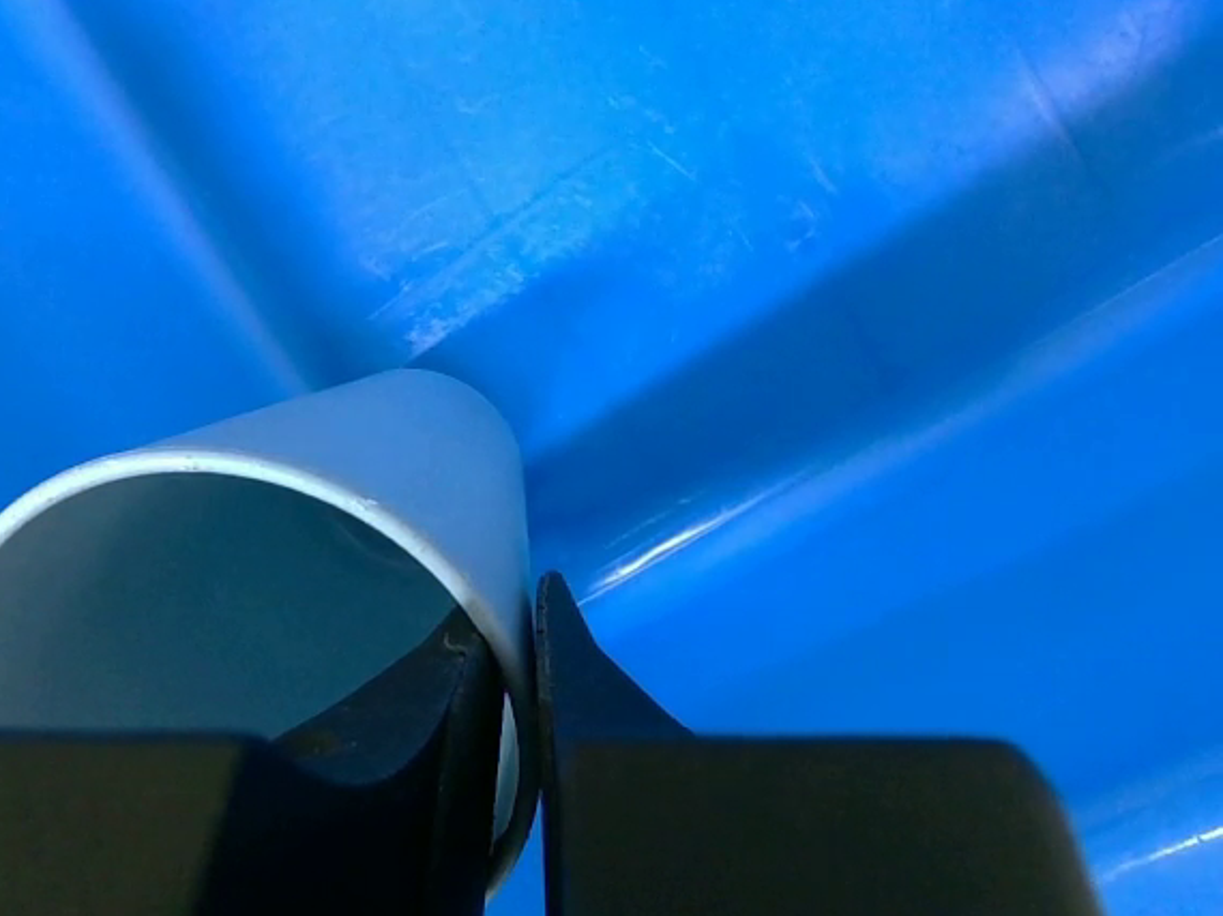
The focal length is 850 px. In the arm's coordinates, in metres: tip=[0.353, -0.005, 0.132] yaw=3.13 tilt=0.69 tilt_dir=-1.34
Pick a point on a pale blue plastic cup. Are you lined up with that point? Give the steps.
Pale blue plastic cup: at (280, 528)
Where the gripper would land if lowered vertically: (608, 470)
Gap right in the image ≈ -0.067 m
Gap up in the image ≈ -0.003 m
Image right, in the arm's axes = (cos(yaw), sin(yaw)) = (cos(3.13), sin(3.13)) = (-1.000, 0.012)
Image up, in the arm's axes = (-sin(yaw), cos(yaw)) = (-0.012, -1.000)
Move = gap right × image right + gap up × image up = -0.067 × (-1.000, 0.012) + (-0.003) × (-0.012, -1.000) = (0.067, 0.002) m
Target = tip + move = (0.353, -0.005) + (0.067, 0.002) = (0.420, -0.003) m
Length of the move = √(0.067² + 0.002²) = 0.067 m
Lined up (within 0.02 m)? 0.067 ≥ 0.02, so no
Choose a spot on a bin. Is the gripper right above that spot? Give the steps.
Bin: at (709, 230)
Where the gripper would land if lowered vertically: (608, 470)
Gap right in the image ≈ 0.027 m
Gap up in the image ≈ 0.069 m
Image right, in the arm's axes = (cos(yaw), sin(yaw)) = (cos(3.13), sin(3.13)) = (-1.000, 0.012)
Image up, in the arm's axes = (-sin(yaw), cos(yaw)) = (-0.012, -1.000)
Move = gap right × image right + gap up × image up = 0.027 × (-1.000, 0.012) + 0.069 × (-0.012, -1.000) = (-0.028, -0.069) m
Target = tip + move = (0.353, -0.005) + (-0.028, -0.069) = (0.325, -0.074) m
Length of the move = √((-0.028)² + (-0.069)²) = 0.074 m
Lined up (within 0.02 m)? 0.074 ≥ 0.02, so no
